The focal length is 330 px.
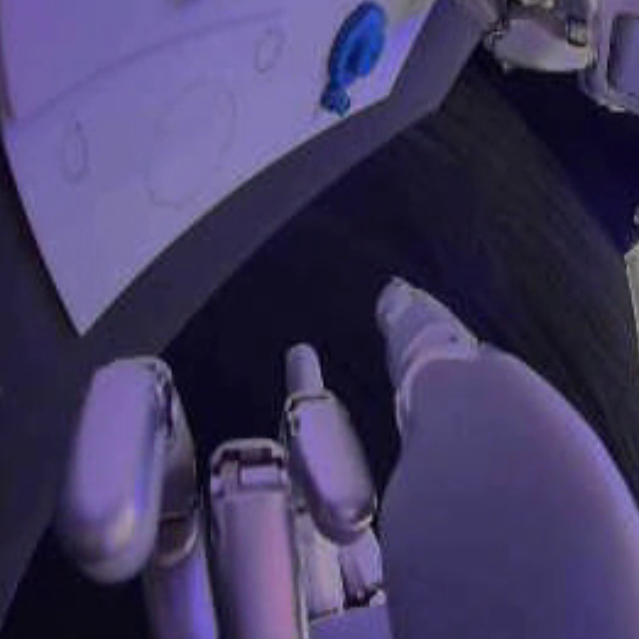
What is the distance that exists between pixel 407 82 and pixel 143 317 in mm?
412

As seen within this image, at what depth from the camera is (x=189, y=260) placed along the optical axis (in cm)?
26.6

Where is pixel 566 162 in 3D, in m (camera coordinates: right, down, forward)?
(1.856, -1.119, 2.093)

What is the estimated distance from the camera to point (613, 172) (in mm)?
1930

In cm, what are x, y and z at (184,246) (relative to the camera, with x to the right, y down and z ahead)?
(-10.1, -4.6, 24.6)

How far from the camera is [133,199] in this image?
165 mm

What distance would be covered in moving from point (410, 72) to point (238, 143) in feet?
1.035

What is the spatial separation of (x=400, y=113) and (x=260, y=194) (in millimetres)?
329

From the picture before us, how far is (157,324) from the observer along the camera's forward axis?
0.874 ft

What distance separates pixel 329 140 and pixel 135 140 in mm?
254

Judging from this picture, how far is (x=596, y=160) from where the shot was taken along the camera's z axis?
1.982 meters

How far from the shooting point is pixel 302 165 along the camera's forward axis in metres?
0.347

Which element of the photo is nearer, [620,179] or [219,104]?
[219,104]

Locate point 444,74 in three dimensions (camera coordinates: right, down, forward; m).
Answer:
(0.213, -0.390, 0.564)

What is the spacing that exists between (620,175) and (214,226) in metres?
3.074

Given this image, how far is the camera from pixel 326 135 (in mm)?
347

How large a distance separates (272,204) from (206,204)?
12.1 cm

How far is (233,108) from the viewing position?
0.193m

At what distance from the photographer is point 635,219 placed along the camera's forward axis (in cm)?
188.9
